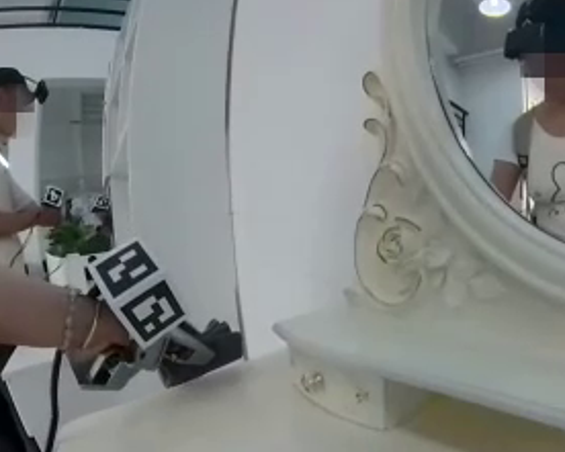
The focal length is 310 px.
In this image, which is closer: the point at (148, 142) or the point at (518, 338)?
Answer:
The point at (518, 338).
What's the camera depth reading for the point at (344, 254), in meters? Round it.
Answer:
0.51 m.
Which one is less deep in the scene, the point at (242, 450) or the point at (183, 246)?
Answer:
The point at (242, 450).
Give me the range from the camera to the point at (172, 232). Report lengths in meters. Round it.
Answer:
0.82 m.
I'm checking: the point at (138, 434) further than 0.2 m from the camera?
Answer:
Yes.
